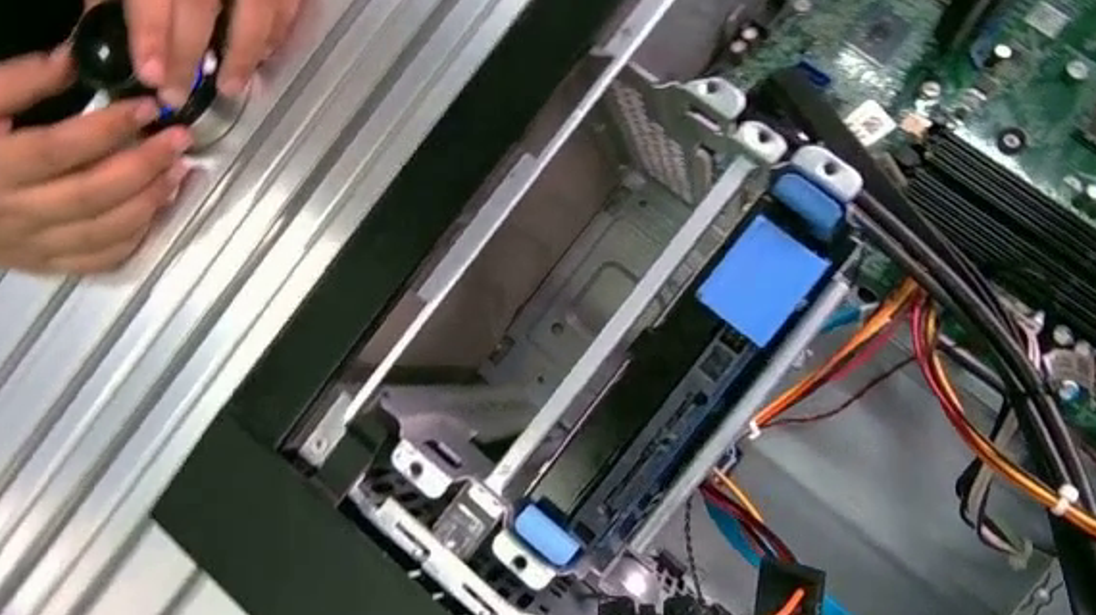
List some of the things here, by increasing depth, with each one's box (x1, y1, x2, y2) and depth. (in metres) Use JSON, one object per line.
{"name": "orange wire bundle", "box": [752, 281, 917, 429], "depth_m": 0.263}
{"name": "black cable", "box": [938, 338, 1004, 396], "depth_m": 0.320}

